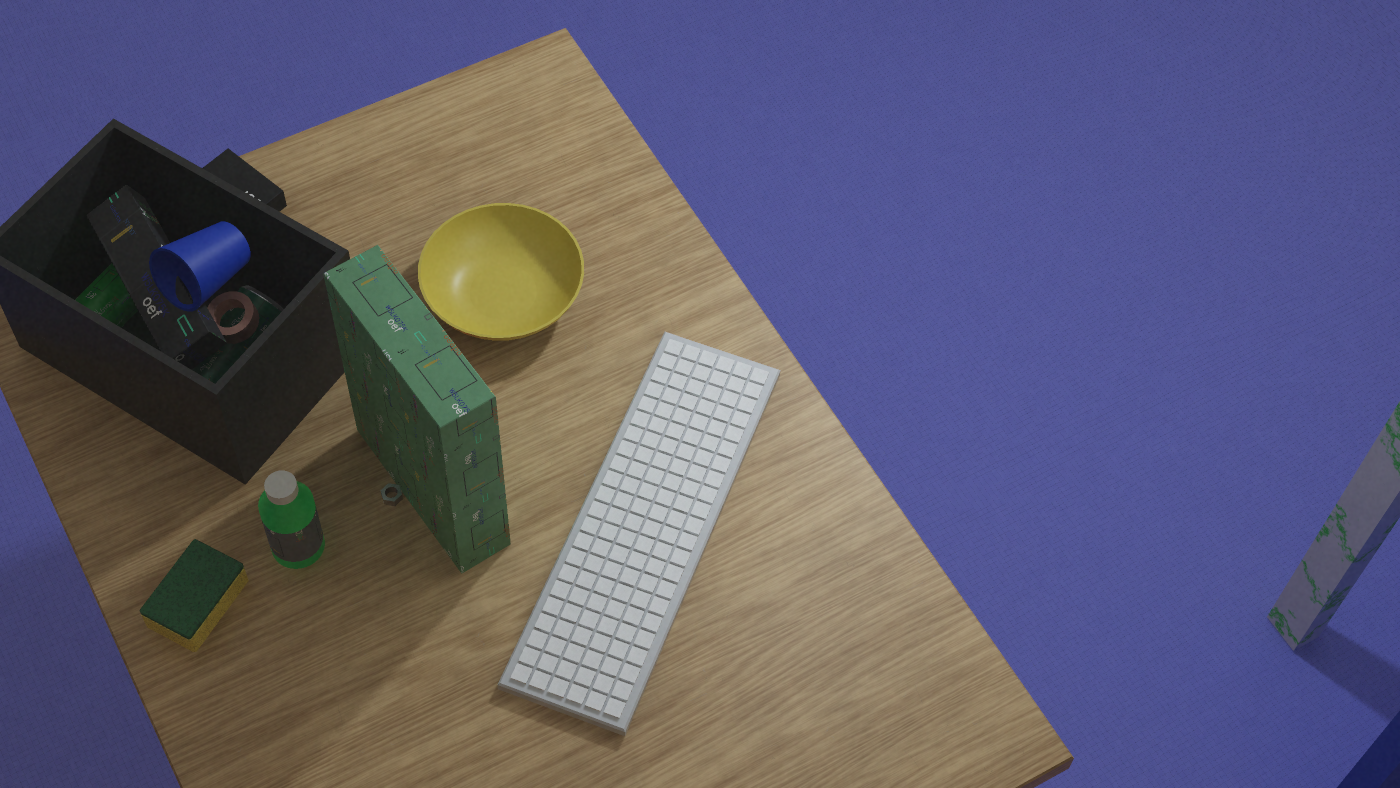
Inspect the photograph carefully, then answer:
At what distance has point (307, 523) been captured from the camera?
191.4 centimetres

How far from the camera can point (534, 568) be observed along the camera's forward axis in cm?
198.0

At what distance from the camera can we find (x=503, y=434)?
2.06m

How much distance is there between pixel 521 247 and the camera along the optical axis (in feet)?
7.13

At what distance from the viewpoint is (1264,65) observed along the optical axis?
3.58 metres

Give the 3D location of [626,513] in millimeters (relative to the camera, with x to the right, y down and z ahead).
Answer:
(-73, 119, 2000)

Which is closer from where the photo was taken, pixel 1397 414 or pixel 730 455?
pixel 730 455

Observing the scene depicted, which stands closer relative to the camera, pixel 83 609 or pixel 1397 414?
pixel 1397 414

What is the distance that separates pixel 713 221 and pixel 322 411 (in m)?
1.38

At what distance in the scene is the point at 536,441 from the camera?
2.06 metres

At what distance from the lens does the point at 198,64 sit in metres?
3.50

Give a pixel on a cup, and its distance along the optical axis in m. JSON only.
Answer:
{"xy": [199, 263], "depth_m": 1.937}

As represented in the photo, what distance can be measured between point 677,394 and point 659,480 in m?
0.10

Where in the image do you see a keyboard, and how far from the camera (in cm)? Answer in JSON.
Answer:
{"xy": [640, 535], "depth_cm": 198.4}

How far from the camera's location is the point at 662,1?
3.61m

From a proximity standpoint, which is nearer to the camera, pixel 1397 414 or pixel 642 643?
pixel 642 643

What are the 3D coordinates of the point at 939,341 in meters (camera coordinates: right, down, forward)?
(0.386, -0.085, 3.240)

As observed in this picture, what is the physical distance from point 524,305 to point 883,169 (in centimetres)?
140.7

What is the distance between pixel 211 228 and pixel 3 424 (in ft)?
4.23
